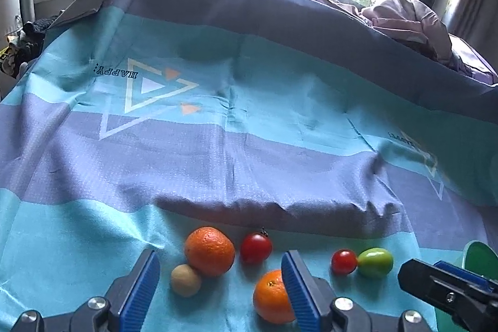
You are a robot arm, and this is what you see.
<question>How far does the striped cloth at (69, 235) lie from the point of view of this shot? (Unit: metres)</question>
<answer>0.197 m</answer>
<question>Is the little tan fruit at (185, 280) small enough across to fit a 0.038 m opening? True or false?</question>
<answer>True</answer>
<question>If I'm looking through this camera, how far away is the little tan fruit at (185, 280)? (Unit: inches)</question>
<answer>7.3 in</answer>
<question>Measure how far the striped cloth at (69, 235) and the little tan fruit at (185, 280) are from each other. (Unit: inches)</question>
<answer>4.7 in</answer>
